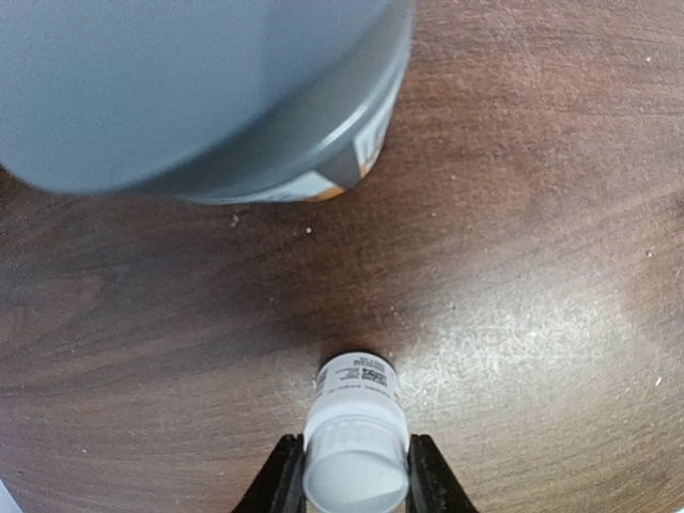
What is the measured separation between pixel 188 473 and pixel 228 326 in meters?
0.094

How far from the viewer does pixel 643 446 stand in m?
0.144

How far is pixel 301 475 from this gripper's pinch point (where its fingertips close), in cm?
1.7

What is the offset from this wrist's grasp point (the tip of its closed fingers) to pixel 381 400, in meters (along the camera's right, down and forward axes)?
(0.008, -0.013, 0.009)

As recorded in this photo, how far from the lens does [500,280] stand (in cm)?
13.1

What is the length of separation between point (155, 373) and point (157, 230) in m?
0.066

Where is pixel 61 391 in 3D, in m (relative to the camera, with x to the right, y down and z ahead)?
(-0.166, 0.071, 0.151)

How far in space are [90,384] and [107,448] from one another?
0.142 feet

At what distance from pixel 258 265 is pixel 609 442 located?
19.8 cm

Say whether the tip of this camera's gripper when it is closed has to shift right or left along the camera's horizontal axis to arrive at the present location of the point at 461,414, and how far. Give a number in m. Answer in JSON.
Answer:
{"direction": "right", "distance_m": 0.046}

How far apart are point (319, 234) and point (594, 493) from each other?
0.213 meters

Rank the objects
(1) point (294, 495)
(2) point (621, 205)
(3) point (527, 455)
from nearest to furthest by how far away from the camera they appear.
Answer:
(1) point (294, 495), (2) point (621, 205), (3) point (527, 455)

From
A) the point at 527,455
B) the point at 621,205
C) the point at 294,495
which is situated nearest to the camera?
the point at 294,495

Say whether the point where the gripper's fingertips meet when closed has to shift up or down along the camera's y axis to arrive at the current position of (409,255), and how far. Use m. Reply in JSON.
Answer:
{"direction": "up", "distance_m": 0.057}

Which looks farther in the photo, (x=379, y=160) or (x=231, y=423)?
(x=231, y=423)

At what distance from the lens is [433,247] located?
0.424 ft

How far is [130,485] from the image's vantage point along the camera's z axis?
0.527 feet

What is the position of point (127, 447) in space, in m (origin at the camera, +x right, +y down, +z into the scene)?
(-0.123, 0.099, 0.155)

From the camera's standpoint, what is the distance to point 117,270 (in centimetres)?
13.6

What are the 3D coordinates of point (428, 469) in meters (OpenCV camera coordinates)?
(0.018, 0.047, 0.073)

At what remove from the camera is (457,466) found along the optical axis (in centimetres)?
14.7

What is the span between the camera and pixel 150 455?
0.507 feet

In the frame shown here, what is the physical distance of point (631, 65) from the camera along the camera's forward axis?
0.362ft

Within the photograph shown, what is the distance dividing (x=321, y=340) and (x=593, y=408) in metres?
0.136

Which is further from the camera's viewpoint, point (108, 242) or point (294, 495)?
point (108, 242)

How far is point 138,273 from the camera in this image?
0.446ft

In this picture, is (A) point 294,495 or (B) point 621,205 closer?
(A) point 294,495
